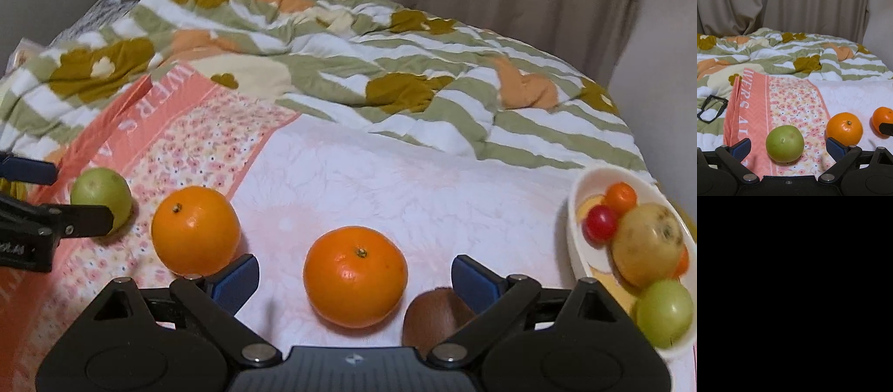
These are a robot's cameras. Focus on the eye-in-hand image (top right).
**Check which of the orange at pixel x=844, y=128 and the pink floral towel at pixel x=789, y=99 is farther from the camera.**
pink floral towel

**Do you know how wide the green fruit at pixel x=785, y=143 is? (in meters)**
0.050

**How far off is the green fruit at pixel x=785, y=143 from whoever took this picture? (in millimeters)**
157

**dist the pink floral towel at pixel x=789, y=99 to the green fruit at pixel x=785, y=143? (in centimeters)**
12.2

